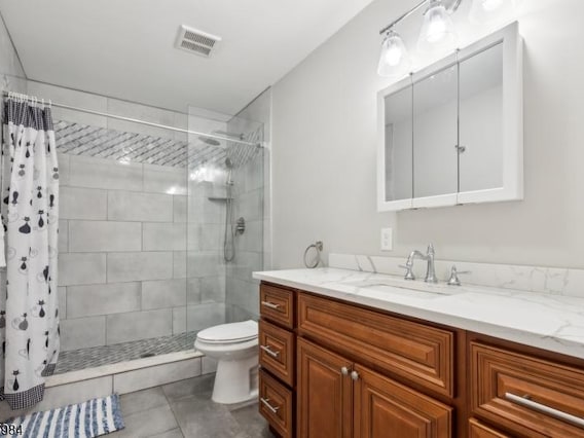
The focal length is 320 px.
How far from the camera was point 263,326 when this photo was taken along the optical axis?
1770 millimetres

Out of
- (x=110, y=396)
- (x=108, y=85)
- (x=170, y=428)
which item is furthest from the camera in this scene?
(x=108, y=85)

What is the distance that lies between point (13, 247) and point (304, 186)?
1.90 metres

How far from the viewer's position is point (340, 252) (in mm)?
2030

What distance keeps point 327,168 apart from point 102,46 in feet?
5.93

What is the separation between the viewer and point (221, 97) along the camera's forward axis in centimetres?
309

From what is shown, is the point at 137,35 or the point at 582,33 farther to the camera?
the point at 137,35

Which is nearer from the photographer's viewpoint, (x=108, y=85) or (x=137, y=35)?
(x=137, y=35)

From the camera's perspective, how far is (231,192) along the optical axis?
2.89m

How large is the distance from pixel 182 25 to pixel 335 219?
1.57 meters

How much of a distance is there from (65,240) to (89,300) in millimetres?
586

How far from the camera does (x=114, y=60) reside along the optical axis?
248 centimetres

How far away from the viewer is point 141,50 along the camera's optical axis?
235 cm

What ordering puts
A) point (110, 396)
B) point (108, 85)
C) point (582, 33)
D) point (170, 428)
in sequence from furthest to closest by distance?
1. point (108, 85)
2. point (110, 396)
3. point (170, 428)
4. point (582, 33)

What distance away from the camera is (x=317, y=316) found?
1.38 meters

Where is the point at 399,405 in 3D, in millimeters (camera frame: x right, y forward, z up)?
(336, 1006, -582)

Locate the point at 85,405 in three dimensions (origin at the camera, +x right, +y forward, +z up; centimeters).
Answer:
(-136, 217, -123)

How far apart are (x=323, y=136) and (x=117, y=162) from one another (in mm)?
2101

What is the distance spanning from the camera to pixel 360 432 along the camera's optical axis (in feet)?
3.75

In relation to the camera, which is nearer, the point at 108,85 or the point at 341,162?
the point at 341,162

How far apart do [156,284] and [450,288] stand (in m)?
2.85

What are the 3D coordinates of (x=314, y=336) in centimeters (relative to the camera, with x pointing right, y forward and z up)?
(10, 141, -51)

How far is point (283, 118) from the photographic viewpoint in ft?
8.84
